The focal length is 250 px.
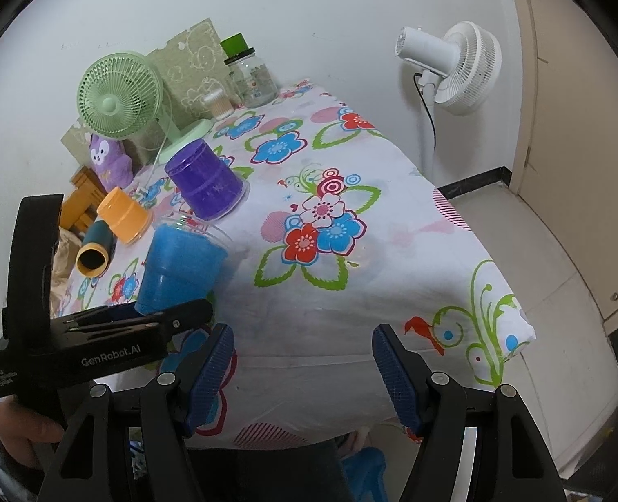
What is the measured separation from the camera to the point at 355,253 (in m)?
0.18

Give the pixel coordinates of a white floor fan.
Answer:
(451, 70)

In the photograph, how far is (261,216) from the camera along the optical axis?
0.24 metres

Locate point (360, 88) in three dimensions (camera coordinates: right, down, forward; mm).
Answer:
(159, -492, 635)

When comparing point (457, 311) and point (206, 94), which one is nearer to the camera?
point (457, 311)

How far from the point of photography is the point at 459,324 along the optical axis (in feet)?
0.42

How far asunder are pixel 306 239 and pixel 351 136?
0.537ft

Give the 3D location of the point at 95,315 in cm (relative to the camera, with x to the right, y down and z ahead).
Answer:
(-17.0, 4.9, 14.1)

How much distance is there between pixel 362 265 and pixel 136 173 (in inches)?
29.15

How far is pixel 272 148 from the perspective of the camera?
33.2 centimetres

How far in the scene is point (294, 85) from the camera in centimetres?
53.8

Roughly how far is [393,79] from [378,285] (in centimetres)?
75.6

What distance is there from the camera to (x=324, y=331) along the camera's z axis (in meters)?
0.15

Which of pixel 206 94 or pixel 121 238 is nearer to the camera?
pixel 121 238

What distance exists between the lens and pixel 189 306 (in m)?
0.15

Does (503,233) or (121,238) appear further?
(503,233)

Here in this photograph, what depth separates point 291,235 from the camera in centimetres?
21.7

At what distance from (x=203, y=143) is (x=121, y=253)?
0.25m
